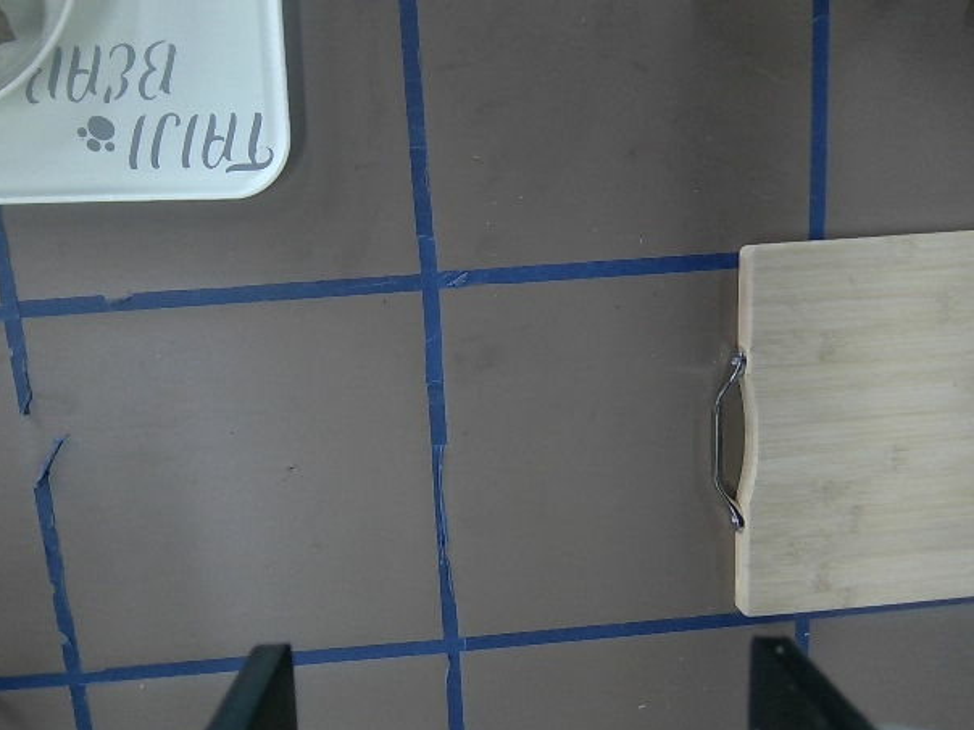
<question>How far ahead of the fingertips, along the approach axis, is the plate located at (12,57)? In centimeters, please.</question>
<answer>27.2 cm.</answer>
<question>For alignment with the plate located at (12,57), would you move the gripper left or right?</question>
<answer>Left.</answer>
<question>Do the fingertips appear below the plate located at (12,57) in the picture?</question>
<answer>Yes.</answer>
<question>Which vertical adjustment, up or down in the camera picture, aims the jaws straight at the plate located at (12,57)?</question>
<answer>Up.</answer>
